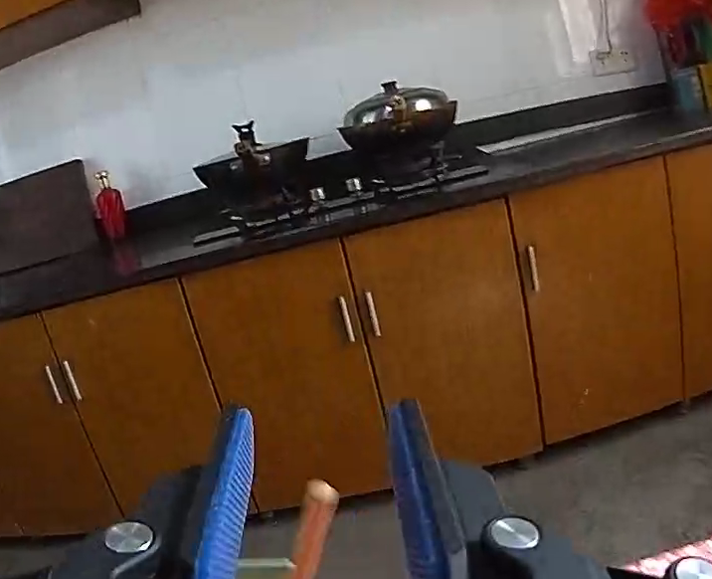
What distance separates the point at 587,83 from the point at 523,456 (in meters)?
1.155

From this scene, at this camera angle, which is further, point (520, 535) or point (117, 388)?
point (117, 388)

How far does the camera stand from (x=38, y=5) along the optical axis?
4.419 feet

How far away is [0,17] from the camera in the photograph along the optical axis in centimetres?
134.9

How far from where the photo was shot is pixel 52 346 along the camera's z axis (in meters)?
1.385

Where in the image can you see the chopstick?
(309, 549)

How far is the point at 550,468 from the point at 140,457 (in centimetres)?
105.5

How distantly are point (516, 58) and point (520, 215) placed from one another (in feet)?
2.329

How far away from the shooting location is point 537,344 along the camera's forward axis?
1421 millimetres

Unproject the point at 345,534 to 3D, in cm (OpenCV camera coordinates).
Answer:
(-2.1, 61.4, 145.5)

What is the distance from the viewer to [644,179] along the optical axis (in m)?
1.314

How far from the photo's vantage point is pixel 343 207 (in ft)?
4.593

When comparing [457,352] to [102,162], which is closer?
[457,352]

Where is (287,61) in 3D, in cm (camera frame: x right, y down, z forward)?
(-20.1, -68.8, 175.9)

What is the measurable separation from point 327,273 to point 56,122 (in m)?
1.132

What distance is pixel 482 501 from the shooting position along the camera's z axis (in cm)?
9.3

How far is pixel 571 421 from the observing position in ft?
4.891

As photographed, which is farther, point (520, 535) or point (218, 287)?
point (218, 287)
